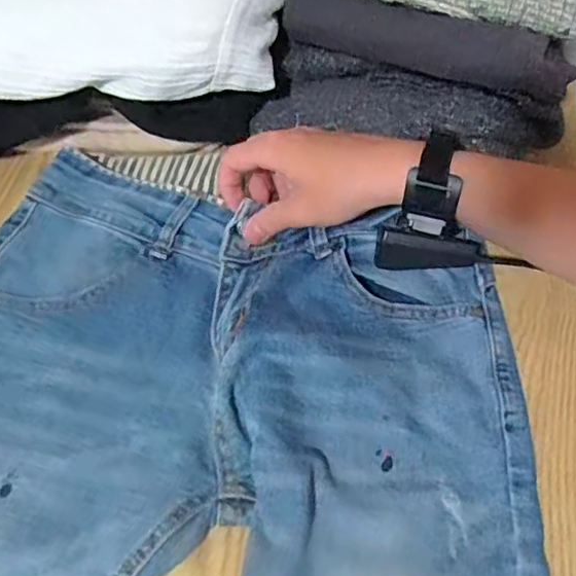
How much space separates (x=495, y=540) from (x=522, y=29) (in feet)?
1.199

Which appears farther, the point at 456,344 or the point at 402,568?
the point at 456,344

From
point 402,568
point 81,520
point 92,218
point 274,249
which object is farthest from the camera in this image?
point 92,218

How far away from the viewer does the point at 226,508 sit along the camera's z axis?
38.0 centimetres

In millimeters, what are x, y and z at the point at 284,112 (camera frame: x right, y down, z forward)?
(1, -148, 511)

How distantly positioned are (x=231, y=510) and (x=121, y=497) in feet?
0.208

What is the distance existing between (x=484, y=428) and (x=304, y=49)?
0.340m

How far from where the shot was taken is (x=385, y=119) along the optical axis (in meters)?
0.482

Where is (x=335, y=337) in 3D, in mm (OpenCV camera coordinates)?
(35, 31, 409)

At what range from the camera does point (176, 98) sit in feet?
1.622

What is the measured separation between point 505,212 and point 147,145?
0.321 metres

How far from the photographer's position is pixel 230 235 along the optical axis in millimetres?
470

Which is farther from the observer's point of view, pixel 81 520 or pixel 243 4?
pixel 243 4

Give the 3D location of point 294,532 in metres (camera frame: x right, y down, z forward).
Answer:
(0.008, 0.132, 0.354)

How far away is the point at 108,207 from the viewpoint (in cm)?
51.1

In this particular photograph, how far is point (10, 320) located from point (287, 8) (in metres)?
0.316

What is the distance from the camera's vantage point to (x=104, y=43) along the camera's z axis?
18.10 inches

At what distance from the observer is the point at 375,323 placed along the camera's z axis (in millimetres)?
427

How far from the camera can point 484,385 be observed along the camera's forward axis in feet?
1.318

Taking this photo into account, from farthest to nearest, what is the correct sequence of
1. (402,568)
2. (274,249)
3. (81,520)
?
(274,249), (81,520), (402,568)

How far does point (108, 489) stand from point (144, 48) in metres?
0.299

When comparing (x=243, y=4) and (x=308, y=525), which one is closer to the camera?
(x=308, y=525)

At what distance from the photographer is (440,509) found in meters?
0.370
